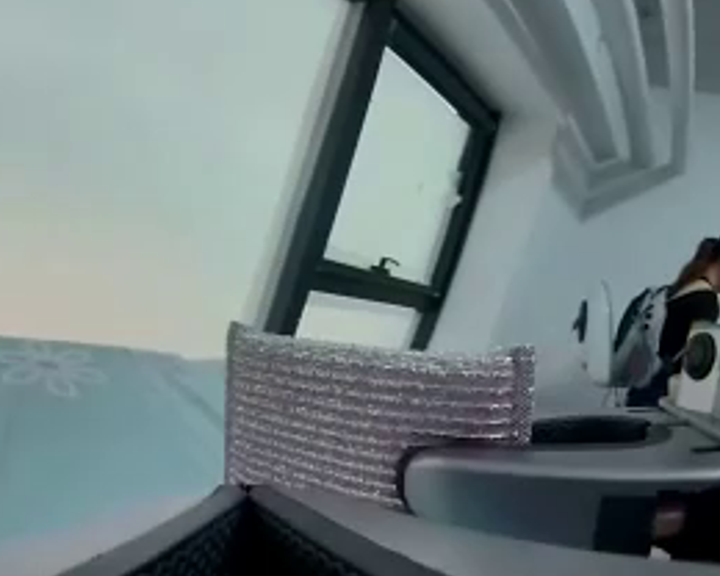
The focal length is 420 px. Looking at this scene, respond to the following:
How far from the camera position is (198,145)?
0.914 metres

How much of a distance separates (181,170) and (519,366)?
943 mm

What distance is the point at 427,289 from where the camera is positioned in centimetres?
183.3

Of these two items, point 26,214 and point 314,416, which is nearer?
point 314,416

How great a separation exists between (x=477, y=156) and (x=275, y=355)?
1830 mm

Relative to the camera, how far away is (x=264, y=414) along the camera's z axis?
160mm

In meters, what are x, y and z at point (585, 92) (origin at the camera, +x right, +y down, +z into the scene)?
(1.036, -0.840, 1.752)

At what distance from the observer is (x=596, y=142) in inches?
86.39

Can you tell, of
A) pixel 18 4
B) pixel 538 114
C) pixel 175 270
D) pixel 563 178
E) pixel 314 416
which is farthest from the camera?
pixel 563 178

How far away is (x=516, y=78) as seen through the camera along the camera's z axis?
1450 millimetres

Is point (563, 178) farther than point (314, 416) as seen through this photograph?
Yes

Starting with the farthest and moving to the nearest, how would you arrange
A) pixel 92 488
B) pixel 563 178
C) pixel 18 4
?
pixel 563 178
pixel 18 4
pixel 92 488

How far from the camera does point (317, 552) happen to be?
0.079 metres

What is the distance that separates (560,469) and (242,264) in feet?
3.551

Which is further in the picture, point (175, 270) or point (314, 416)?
point (175, 270)

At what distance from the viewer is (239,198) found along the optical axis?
1048 mm

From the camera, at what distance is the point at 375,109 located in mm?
1298

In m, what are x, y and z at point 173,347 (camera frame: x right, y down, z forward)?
(-0.487, 0.163, 1.024)

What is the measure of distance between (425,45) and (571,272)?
163.1 centimetres

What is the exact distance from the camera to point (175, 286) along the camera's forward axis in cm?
98.0

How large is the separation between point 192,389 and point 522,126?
1731mm

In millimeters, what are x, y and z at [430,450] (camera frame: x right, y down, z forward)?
(24, 52, 135)

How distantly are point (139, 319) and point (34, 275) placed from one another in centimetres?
28.5
